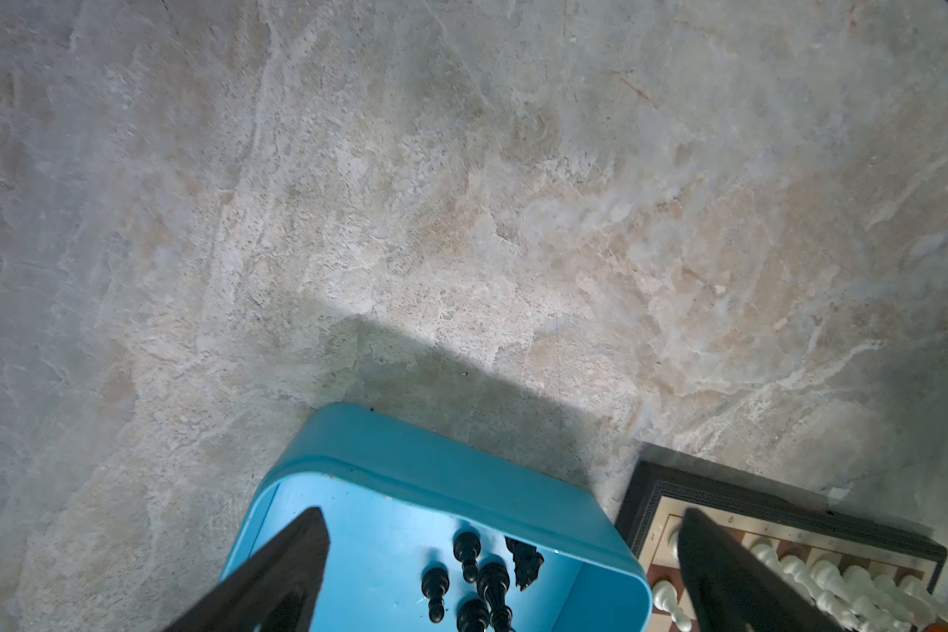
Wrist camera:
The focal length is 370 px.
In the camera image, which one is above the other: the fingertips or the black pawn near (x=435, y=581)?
the fingertips
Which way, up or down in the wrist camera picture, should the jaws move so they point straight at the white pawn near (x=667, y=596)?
down
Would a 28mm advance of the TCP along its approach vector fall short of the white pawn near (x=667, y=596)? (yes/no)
yes
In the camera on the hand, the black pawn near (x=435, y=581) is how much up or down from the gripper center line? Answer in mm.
130mm down
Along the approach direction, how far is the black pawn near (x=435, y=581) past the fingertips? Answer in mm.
about 61mm
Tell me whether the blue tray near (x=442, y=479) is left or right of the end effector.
left
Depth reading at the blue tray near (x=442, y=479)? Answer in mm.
about 165mm
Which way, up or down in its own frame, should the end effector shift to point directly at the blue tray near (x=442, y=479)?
down
